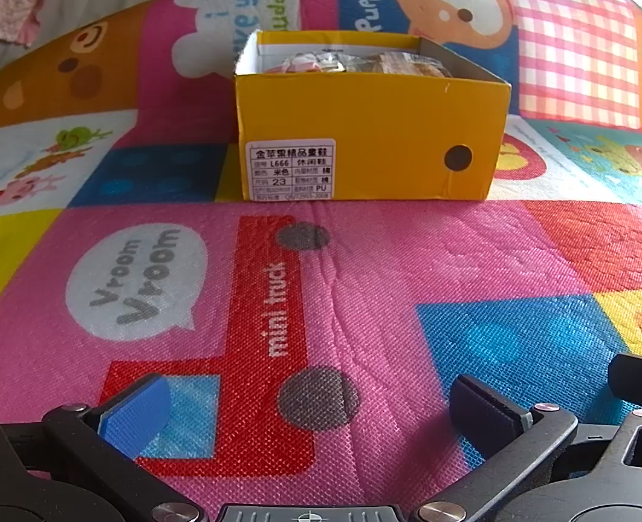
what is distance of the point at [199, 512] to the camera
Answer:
Its depth is about 6.2 cm.
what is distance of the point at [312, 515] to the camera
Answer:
Its depth is about 6.2 cm.
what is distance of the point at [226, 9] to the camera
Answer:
Its depth is about 41.5 cm.
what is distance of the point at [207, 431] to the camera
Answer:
Its depth is about 14.7 cm.
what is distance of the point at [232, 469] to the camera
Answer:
Its depth is about 13.5 cm.
